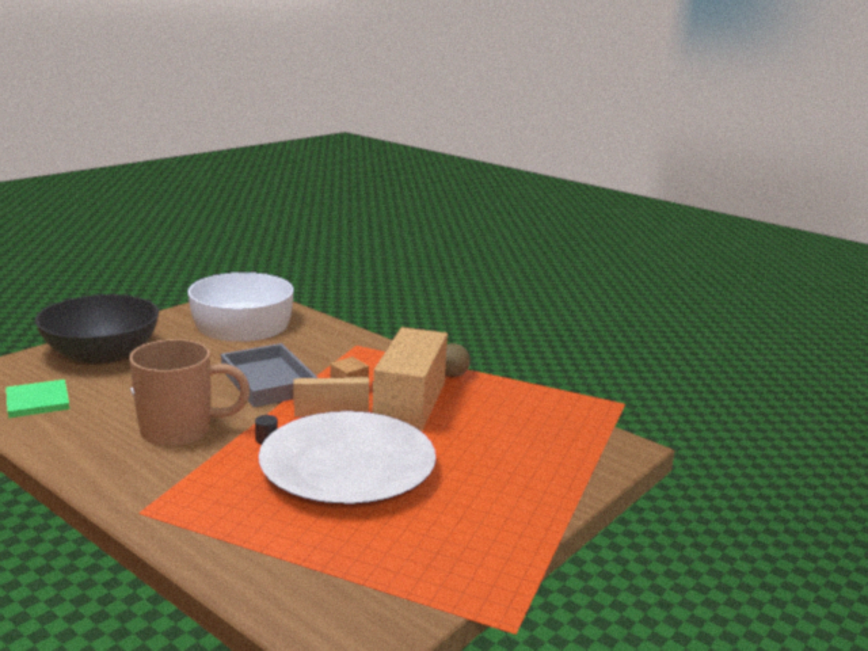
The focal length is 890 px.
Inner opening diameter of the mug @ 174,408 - 77 mm
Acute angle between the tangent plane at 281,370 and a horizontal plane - 1°
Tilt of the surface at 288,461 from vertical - 67°
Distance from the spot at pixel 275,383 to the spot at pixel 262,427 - 144 mm
